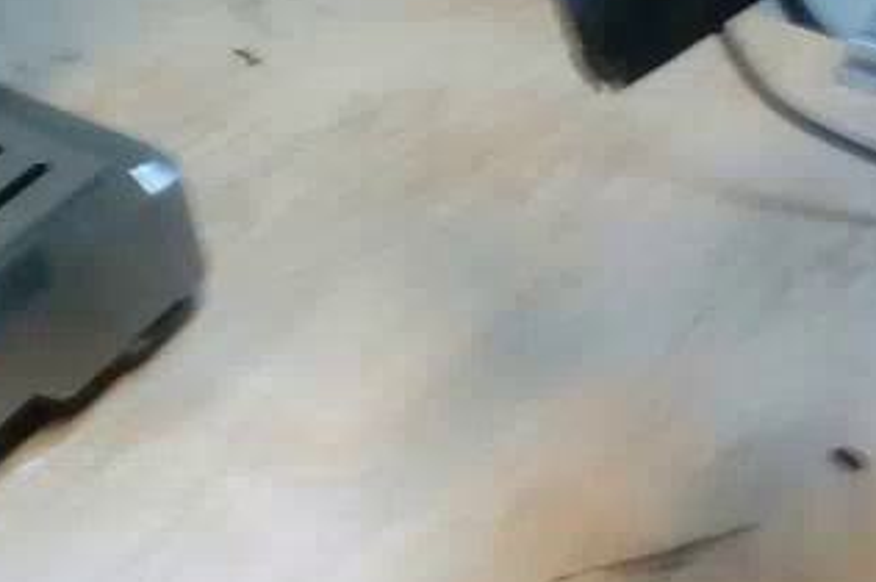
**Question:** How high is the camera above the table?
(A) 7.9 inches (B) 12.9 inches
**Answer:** (B)

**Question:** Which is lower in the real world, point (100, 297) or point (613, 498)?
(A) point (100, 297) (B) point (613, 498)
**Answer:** (B)

